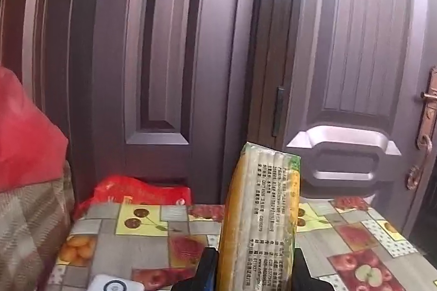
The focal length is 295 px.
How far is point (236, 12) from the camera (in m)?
0.759
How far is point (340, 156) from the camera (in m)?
1.062
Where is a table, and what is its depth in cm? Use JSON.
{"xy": [368, 258], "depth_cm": 62.9}
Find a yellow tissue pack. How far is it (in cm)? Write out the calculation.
Position in the image: (258, 233)
Edges: (220, 234), (296, 239)
Size in pixels = sqrt((296 - 220)^2 + (239 - 234)^2) = 76 px
Real size ≈ 2.8 cm
Distance = focal length * real size / size in pixels = 295 * 2.8 / 76 = 10.9 cm
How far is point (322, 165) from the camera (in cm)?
106.5
